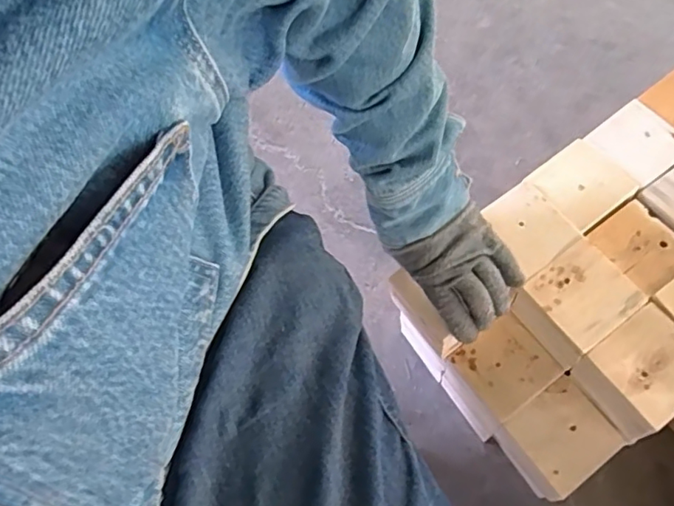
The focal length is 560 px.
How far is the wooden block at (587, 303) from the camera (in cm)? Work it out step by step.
Edges: (534, 337), (616, 265)
Physical size ≈ 12.0 cm
Size in the image = √((616 − 534)² + (337 − 265)²) = 109 px
Distance = focal length × physical size ÷ size in the image = 560 × 12.0 ÷ 109 = 61.7 cm
